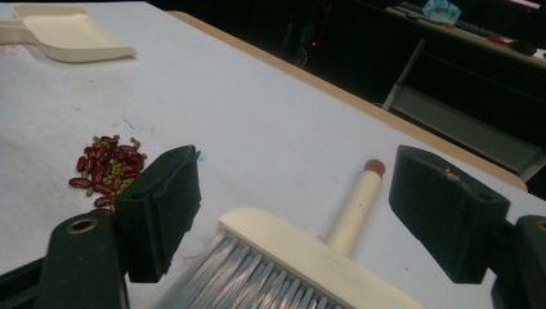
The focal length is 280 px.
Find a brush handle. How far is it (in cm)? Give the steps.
Location: (345, 232)
Edge pixels: (347, 201), (367, 210)
Size in pixels = √((367 - 347)² + (210 - 201)²) = 22 px
Real size ≈ 1.9 cm
Depth = focal length · real size / size in pixels = 280 · 1.9 / 22 = 24.2 cm
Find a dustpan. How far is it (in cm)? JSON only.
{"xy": [56, 27], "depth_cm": 41.1}
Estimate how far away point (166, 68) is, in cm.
39.5
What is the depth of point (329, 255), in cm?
19.0
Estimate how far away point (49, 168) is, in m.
0.218
